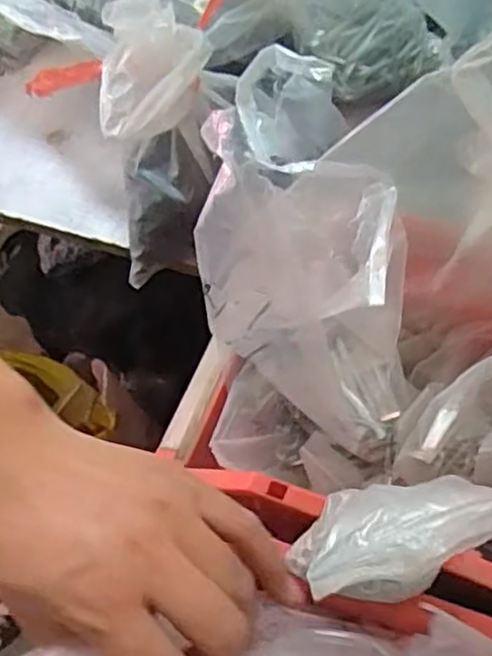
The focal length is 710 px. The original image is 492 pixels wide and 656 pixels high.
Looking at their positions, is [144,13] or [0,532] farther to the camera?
[144,13]

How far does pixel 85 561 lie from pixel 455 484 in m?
0.158

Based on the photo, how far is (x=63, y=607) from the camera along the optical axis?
10.54 inches

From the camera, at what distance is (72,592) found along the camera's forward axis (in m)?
0.268

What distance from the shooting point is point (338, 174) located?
0.435 m

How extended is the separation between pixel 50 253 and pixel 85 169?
50.6 cm

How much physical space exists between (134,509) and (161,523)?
1.2cm

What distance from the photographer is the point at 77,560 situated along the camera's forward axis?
0.274 meters

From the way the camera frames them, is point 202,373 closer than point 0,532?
No

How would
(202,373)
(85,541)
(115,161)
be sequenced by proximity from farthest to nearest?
1. (115,161)
2. (202,373)
3. (85,541)

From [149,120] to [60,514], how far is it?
0.330 metres

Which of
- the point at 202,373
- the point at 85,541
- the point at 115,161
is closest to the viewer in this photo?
the point at 85,541

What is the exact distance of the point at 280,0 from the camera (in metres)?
0.671

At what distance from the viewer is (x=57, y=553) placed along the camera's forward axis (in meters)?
0.277

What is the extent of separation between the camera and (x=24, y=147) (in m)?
0.770

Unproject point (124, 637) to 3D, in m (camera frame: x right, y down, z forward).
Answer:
(-0.045, 0.117, 0.263)

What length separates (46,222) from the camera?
2.326 ft

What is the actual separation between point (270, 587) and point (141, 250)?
0.407 meters

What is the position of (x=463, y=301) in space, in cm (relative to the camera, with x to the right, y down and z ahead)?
(14.2, -1.5, 45.3)

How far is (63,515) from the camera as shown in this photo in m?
0.286

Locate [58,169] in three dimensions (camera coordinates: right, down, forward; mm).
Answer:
(-184, -154, 745)

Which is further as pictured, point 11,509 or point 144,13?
point 144,13

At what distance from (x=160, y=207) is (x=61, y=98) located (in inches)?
9.23
